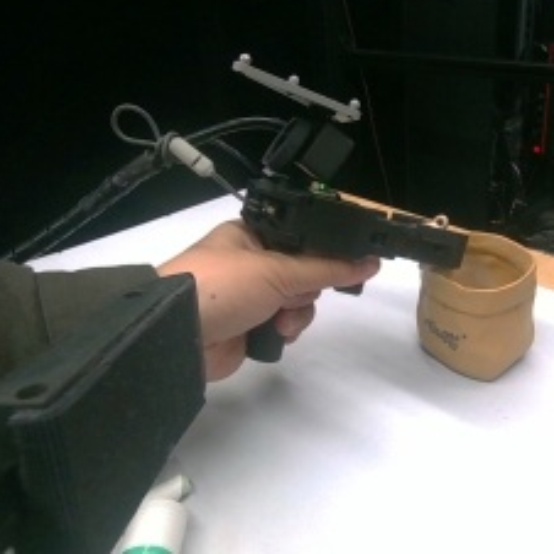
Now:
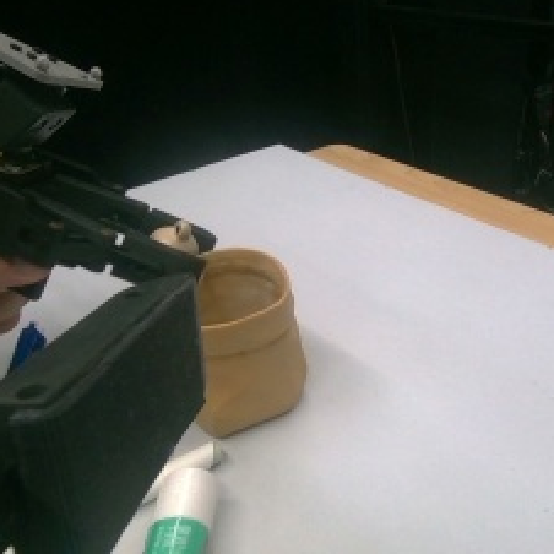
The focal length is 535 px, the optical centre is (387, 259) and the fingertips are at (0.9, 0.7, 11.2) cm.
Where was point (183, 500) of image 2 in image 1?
[152, 530]
